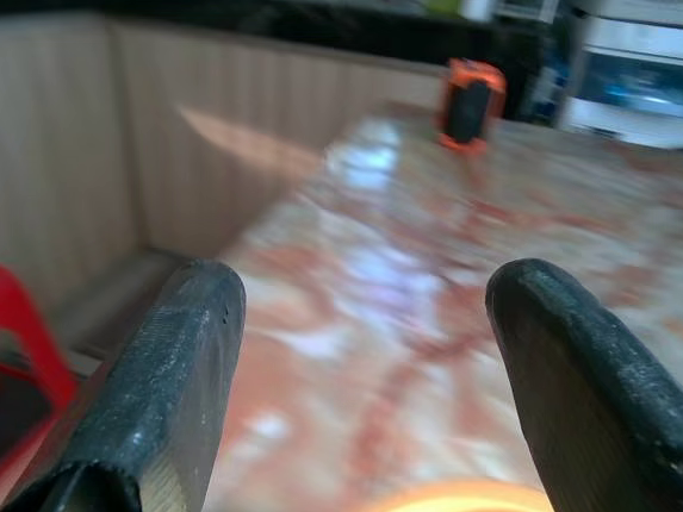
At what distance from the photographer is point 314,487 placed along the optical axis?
209 mm

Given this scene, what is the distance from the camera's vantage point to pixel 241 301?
98 mm

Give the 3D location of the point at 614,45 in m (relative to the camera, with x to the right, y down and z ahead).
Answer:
(0.491, -0.378, 0.865)

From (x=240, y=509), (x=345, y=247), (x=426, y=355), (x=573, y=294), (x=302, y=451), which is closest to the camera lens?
(x=573, y=294)

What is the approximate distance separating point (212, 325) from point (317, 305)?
0.798 feet

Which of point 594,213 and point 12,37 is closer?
point 594,213

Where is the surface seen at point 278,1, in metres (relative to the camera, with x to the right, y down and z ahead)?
(-0.140, -0.568, 1.076)

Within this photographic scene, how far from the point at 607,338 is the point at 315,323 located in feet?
0.79

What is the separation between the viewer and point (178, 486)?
0.199ft

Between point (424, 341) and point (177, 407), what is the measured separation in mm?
252

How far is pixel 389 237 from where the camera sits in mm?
406

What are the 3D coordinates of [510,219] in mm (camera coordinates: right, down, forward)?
(162, -34, 457)

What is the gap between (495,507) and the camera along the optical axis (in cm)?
15.3

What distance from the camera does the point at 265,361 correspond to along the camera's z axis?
270mm

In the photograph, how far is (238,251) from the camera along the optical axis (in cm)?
36.6

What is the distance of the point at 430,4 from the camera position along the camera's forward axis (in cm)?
109.4

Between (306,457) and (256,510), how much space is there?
0.108ft

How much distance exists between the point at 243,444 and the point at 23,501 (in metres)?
0.18

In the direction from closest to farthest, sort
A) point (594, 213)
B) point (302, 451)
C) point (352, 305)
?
point (302, 451) → point (352, 305) → point (594, 213)

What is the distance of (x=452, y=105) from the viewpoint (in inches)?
23.58

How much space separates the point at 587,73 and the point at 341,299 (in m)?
0.81

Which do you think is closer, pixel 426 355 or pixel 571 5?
pixel 426 355
